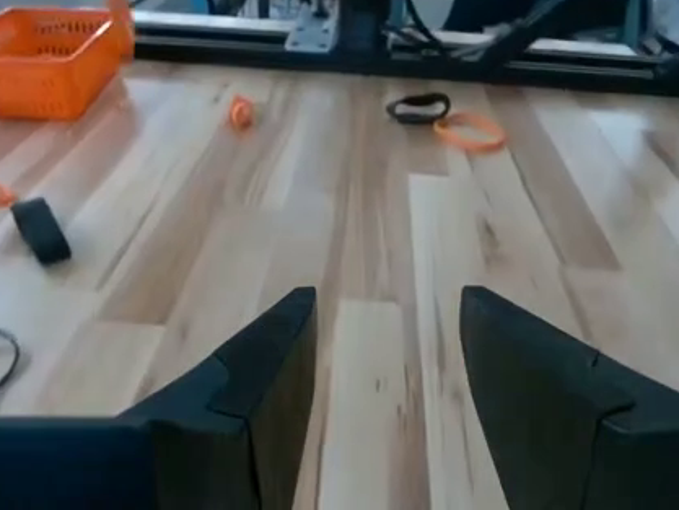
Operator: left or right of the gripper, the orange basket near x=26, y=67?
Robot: Left.
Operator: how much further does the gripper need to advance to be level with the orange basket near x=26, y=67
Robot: Approximately 13.2 in.
